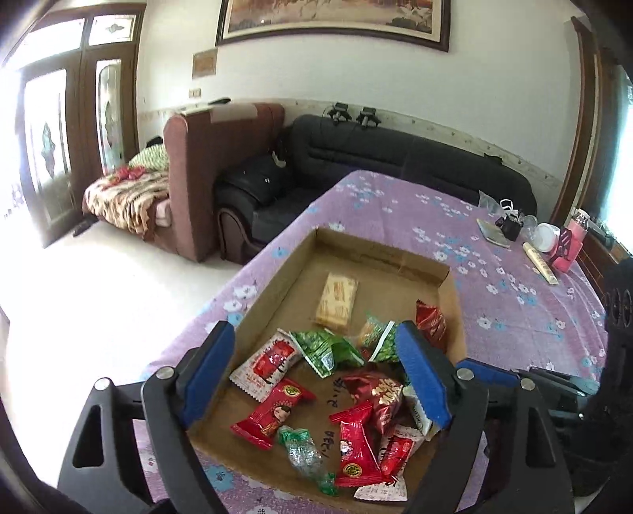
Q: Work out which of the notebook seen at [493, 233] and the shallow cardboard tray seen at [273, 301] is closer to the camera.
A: The shallow cardboard tray.
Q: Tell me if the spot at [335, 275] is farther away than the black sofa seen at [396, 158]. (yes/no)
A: No.
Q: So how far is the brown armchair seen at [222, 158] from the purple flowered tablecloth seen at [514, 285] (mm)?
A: 1381 millimetres.
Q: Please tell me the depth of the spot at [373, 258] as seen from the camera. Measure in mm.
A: 333 millimetres.
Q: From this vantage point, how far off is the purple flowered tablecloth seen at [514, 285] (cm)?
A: 34.4 centimetres.
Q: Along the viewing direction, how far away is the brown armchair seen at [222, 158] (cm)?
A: 120.1 centimetres.
